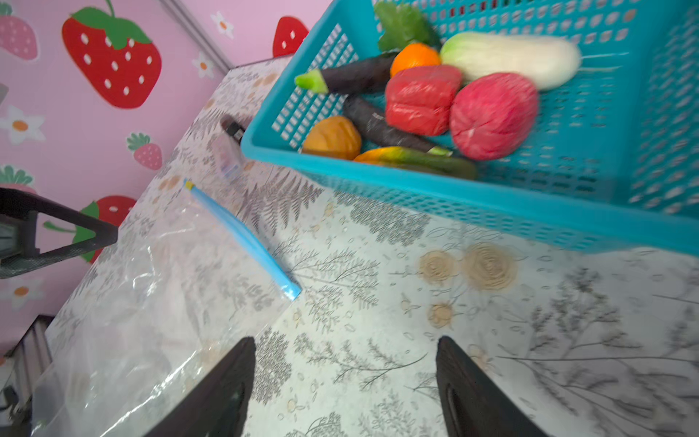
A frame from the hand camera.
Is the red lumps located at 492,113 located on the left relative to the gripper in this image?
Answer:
No.
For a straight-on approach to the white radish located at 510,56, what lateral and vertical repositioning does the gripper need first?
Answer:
You'd go 15.8 centimeters to the right and 10.6 centimeters up.
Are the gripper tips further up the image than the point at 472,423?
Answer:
Yes.
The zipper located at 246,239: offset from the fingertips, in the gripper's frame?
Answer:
The TCP reaches the zipper located at 246,239 after a tool-frame translation of 12.3 centimeters to the left, 8.0 centimeters down and 20.3 centimeters forward.
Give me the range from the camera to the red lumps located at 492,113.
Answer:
I'd estimate 19.5 centimeters.
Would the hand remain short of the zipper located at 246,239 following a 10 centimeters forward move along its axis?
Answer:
Yes.
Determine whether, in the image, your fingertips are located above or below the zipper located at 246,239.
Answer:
In the image, the fingertips are below the zipper located at 246,239.
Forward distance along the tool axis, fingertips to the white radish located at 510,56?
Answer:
About 20.3 centimeters along the axis.
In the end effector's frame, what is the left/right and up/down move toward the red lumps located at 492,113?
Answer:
In the end effector's frame, pointing the fingers straight at the red lumps located at 492,113 calls for a shift of 11.9 centimeters to the right and 6.6 centimeters up.
